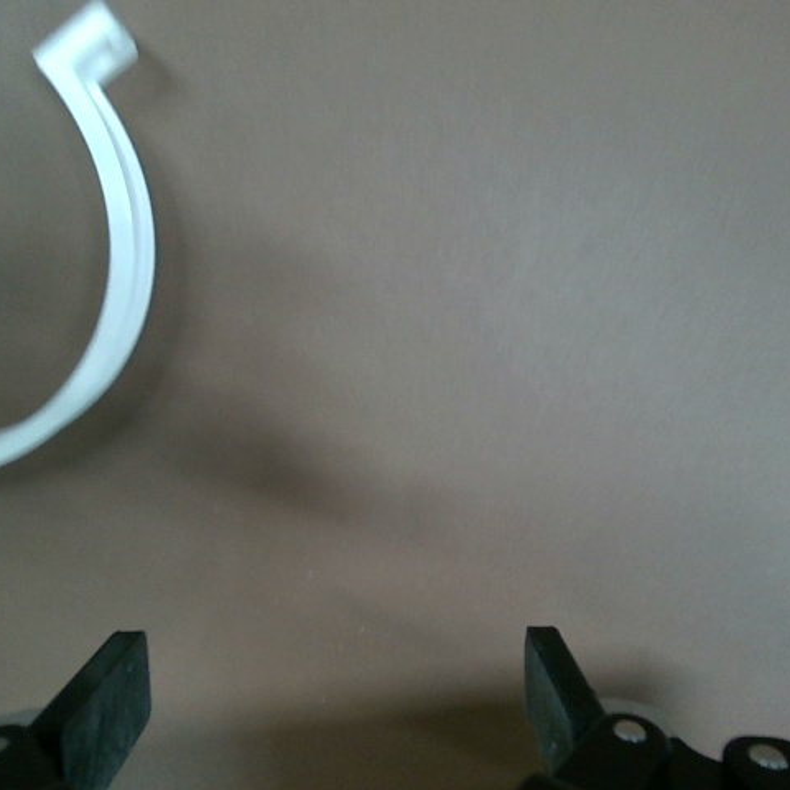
Question: Q: lateral offset of the hook @ (x=114, y=265) from the end effector's fingertips.
Answer: left: 0.074 metres

Question: Along the gripper's pointing direction, would the hook @ (x=114, y=265) lie beyond a 0.025 metres advance? (Y/N)
Answer: Y

Question: In the end effector frame, what up/down move lines me up with the hook @ (x=114, y=265)?
Answer: up: 0.102 metres

